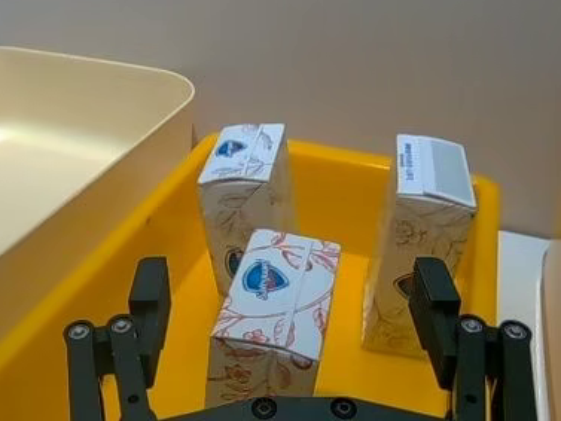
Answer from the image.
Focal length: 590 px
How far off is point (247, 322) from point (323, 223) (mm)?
about 200 mm
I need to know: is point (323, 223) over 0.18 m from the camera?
yes
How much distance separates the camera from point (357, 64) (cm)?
about 40.1 cm
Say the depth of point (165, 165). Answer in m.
about 0.390 m
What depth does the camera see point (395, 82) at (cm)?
about 40.0 cm
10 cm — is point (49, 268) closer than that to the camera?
no
